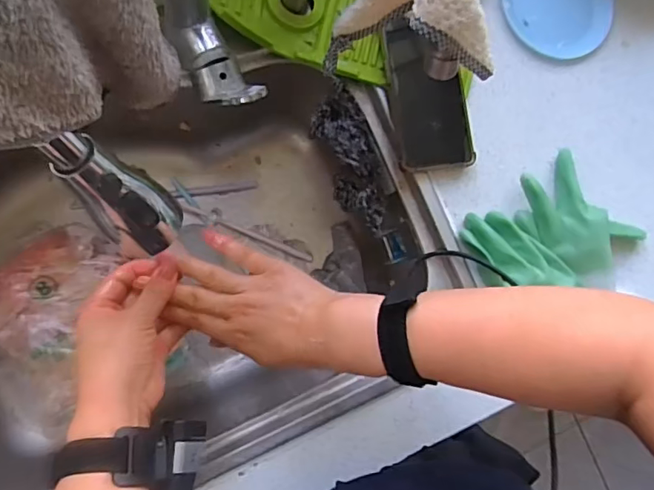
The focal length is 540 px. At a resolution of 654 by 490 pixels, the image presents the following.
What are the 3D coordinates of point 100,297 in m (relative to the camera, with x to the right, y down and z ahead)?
(-0.173, 0.040, 0.408)

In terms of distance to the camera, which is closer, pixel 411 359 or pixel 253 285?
pixel 411 359

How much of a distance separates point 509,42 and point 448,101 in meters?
0.12

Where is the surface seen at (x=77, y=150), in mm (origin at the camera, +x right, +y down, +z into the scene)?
(-132, -50, 279)

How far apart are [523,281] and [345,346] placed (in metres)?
0.23

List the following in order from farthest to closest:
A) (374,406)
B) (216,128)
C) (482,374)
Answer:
(216,128) → (374,406) → (482,374)

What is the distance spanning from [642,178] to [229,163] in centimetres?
49.0

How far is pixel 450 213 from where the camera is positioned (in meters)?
0.55

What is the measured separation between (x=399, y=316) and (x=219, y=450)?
24.6cm

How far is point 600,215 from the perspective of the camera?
0.53 meters

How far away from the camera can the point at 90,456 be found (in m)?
0.34

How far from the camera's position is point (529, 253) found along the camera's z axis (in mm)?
539

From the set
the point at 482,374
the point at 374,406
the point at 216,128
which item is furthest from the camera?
the point at 216,128

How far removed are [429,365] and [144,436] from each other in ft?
0.63

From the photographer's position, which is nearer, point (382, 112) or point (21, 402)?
point (382, 112)

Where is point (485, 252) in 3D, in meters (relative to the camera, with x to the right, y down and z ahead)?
(0.153, 0.007, 0.533)

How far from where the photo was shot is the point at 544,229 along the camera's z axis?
0.54 m

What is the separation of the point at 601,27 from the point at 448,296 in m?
0.42

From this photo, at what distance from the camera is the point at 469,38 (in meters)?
0.33

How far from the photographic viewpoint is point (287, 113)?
2.250ft

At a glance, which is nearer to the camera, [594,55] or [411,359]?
[411,359]

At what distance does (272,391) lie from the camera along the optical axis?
73.0 centimetres

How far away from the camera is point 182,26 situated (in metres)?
0.44
